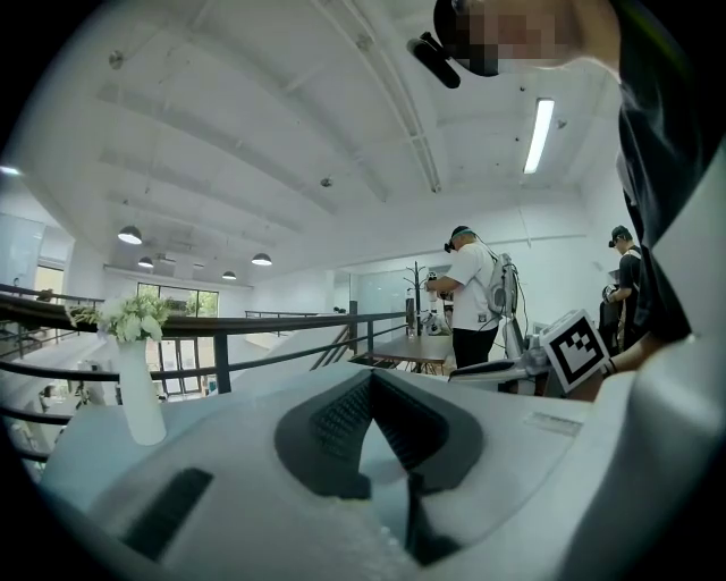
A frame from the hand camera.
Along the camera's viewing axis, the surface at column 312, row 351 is 1.14 m out.
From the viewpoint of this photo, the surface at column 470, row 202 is 2.80 m away.
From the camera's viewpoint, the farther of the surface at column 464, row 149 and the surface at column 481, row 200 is the surface at column 481, row 200.
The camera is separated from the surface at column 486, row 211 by 2.64 m.
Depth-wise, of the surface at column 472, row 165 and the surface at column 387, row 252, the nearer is the surface at column 472, row 165.
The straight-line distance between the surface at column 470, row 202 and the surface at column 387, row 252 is 1.94 m.
